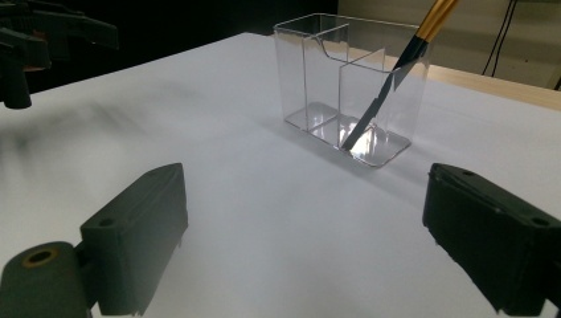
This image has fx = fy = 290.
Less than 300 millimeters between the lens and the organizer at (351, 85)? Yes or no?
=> Yes.
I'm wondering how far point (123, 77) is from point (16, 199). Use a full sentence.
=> The real-world distance between point (16, 199) and point (123, 77) is approximately 291 millimeters.
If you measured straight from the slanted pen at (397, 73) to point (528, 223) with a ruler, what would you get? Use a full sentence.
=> As the crow flies, the slanted pen at (397, 73) to point (528, 223) is 155 millimeters.
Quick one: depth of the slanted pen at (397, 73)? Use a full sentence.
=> The distance between the lens and the slanted pen at (397, 73) is 196 millimeters.
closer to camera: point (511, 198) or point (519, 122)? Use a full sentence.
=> Weighing point (511, 198) against point (519, 122) for camera distance, the nearer is point (511, 198).
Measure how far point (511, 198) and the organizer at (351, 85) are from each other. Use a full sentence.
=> The vector from point (511, 198) to the organizer at (351, 85) has a length of 164 millimeters.
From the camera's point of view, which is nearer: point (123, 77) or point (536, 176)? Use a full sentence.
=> Of point (123, 77) and point (536, 176), nearest the camera position is point (536, 176).
